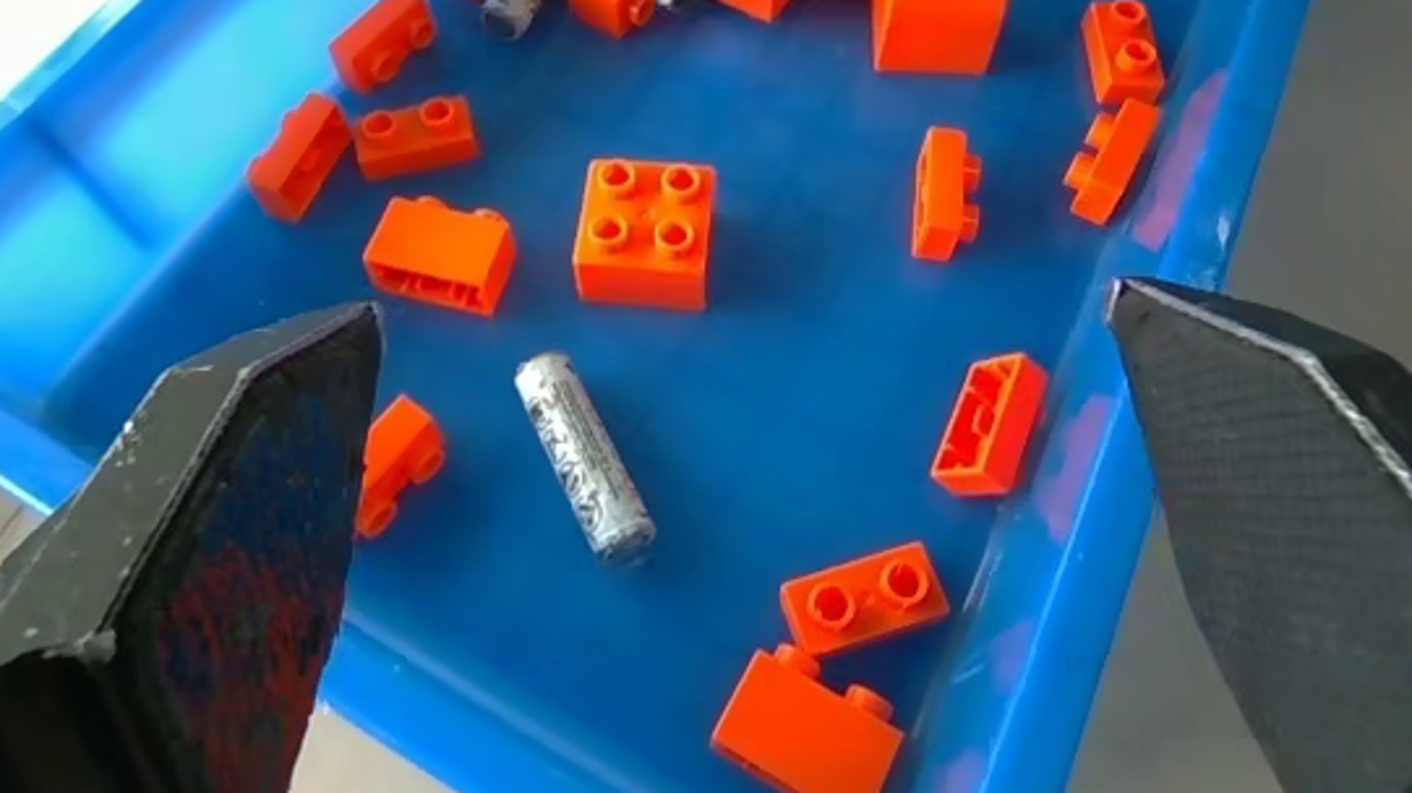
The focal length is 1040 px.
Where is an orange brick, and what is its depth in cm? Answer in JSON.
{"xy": [645, 212], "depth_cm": 23.6}
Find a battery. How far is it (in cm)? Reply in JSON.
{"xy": [612, 515], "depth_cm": 20.4}
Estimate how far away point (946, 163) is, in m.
0.243
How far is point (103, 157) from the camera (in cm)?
23.1
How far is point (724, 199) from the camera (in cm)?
25.7
